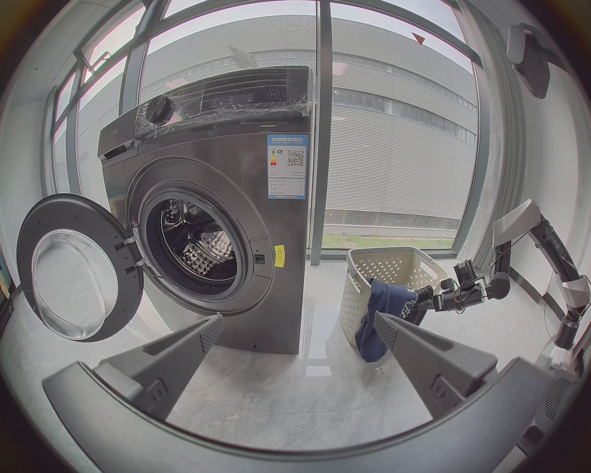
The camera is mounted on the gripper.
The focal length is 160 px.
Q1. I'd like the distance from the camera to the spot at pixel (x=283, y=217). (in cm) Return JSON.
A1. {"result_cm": 29.6}

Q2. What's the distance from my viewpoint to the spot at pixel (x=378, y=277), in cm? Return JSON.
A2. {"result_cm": 69.7}

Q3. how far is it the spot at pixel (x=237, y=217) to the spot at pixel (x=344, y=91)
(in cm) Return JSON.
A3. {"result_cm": 105.5}

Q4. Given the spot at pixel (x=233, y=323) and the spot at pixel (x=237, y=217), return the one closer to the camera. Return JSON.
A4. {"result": "spot at pixel (x=237, y=217)"}

